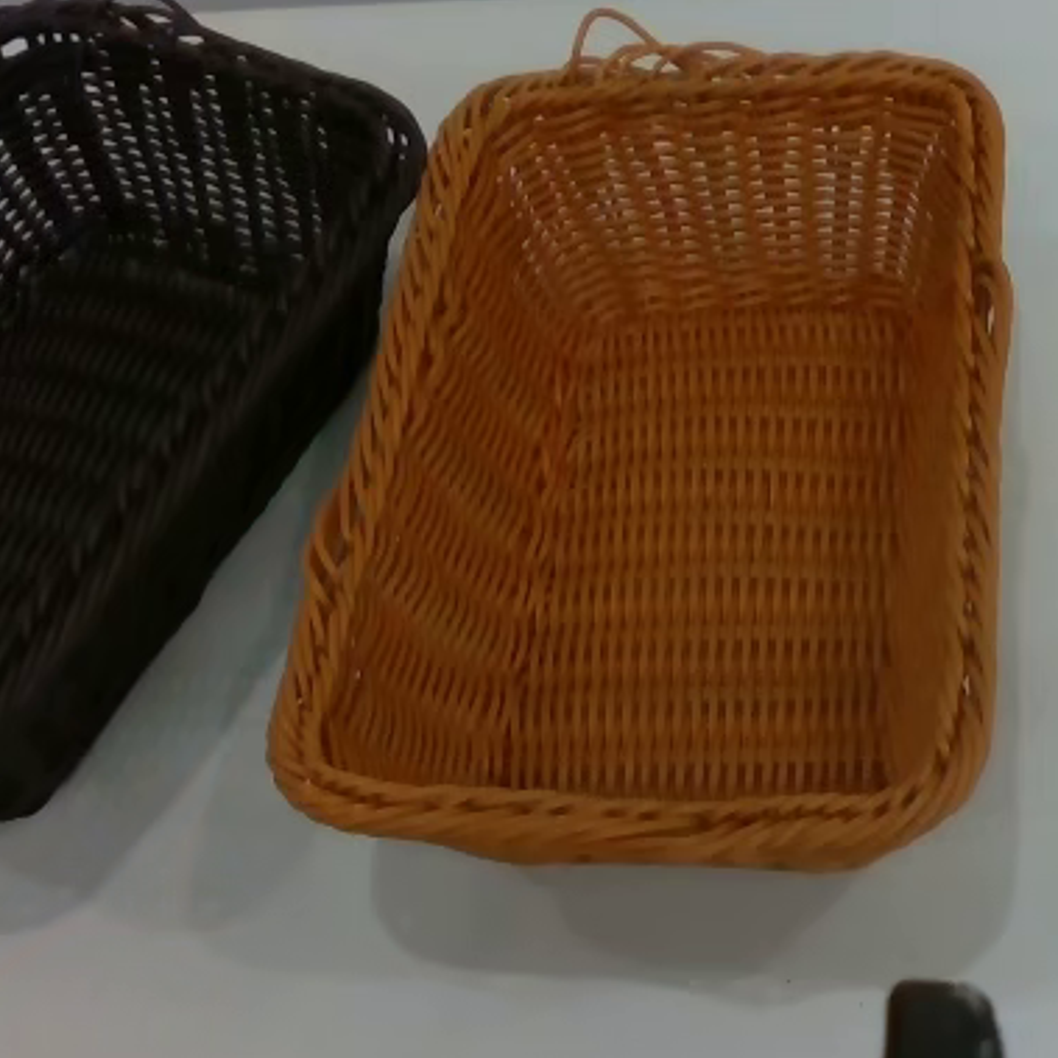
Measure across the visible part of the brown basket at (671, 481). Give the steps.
Actual size ≈ 20.2 cm
Opposite edges: (367, 405), (999, 503)
Size in pixels = √((999 - 367)² + (503 - 405)²) = 640 px
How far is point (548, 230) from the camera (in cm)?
62.5
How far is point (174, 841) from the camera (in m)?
0.553
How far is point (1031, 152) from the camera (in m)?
0.691
